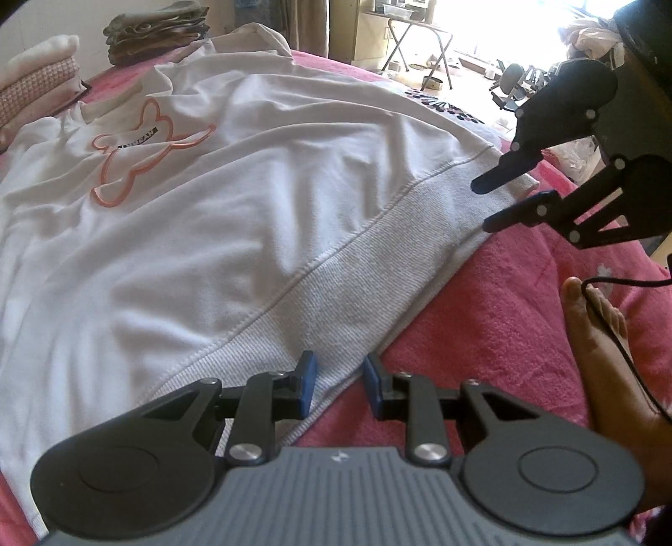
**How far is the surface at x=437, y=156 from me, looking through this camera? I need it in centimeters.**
Its depth is about 25.5 centimeters.

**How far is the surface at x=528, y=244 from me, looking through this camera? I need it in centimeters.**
Its depth is about 22.7 centimeters.

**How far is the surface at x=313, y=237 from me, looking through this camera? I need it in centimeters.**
Its depth is about 20.0 centimeters.

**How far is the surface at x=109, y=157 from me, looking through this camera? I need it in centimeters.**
Its depth is about 25.2 centimeters.

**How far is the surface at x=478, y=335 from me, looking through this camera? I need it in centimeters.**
Its depth is about 18.3 centimeters.

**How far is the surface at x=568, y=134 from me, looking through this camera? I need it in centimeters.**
Its depth is about 13.5 centimeters.

